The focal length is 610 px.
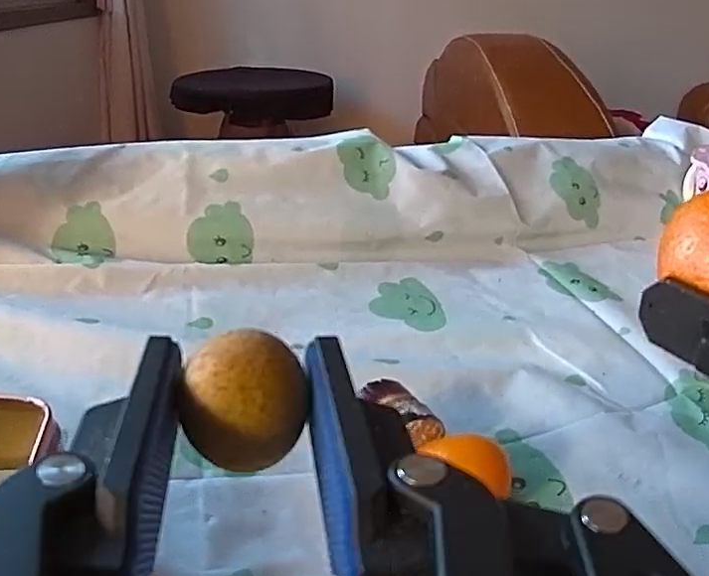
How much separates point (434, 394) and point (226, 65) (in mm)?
2439

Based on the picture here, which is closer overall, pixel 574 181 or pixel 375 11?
pixel 574 181

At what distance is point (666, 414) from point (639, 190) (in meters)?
0.283

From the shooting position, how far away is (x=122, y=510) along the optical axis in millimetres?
74

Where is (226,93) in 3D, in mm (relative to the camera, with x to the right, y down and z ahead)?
(-423, -651, 1934)

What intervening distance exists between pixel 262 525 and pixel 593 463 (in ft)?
0.470

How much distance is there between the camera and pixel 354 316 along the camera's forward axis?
354 millimetres

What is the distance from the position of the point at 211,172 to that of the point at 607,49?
2.467 m

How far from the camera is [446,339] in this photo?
333mm

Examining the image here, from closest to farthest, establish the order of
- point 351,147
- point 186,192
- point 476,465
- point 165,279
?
point 476,465 → point 165,279 → point 186,192 → point 351,147

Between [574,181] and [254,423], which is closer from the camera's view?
[254,423]

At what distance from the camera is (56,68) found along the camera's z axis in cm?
179.7

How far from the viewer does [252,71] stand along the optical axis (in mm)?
2242

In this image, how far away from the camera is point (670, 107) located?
2.440 meters

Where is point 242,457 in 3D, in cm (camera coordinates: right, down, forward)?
(-1.9, 3.1, 10.6)

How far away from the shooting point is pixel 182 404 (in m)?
0.106

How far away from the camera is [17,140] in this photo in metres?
1.633

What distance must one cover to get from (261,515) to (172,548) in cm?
3.6

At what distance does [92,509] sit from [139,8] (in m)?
2.427

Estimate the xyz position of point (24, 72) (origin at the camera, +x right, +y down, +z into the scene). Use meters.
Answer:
(-1.025, -0.663, 1.614)

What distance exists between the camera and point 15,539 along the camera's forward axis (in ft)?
0.203

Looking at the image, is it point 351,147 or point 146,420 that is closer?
point 146,420

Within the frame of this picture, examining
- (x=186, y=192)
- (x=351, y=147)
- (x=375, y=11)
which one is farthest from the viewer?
(x=375, y=11)
